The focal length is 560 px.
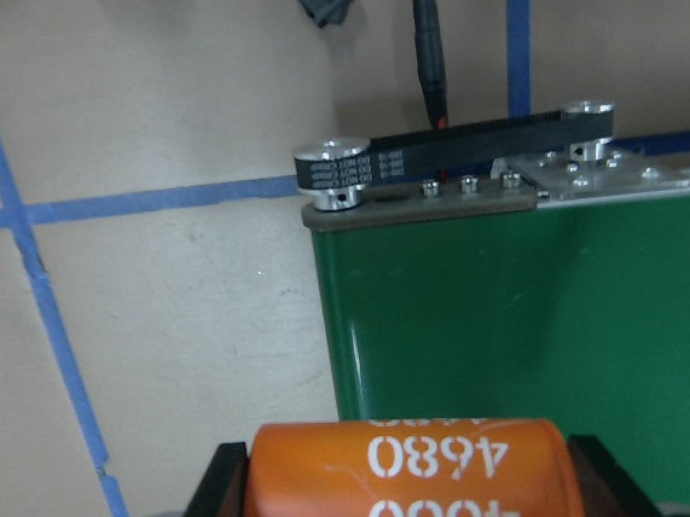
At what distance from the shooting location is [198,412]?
313 millimetres

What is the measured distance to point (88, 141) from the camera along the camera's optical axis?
0.842ft

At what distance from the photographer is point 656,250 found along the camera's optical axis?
0.650 feet

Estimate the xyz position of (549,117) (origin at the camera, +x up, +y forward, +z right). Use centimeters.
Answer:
(5.4, 21.2, 7.8)

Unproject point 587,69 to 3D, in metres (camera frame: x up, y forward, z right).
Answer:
(0.083, 0.242, 0.106)

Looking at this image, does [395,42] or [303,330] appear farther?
[303,330]

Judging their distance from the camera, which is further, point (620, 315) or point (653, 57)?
point (653, 57)

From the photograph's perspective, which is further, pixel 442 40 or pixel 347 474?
pixel 442 40

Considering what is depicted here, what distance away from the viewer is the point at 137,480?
331mm

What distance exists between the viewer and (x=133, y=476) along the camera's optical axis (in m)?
0.330

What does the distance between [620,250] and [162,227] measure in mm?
201

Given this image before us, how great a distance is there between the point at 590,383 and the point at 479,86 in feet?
0.438

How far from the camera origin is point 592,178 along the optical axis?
200 millimetres

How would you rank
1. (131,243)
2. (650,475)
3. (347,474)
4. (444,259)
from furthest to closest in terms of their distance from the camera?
(131,243)
(650,475)
(444,259)
(347,474)

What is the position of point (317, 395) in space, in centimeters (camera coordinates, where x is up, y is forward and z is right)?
(-7.5, 30.8, -1.5)

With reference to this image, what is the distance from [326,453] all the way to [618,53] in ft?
0.698

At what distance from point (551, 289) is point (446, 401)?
61 mm

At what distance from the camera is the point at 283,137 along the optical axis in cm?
25.5

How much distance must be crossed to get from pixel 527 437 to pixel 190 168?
193 mm

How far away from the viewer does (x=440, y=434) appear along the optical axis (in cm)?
13.1

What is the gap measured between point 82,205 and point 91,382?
100mm

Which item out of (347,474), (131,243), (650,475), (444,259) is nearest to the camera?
(347,474)

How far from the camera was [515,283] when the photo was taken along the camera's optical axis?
203 millimetres
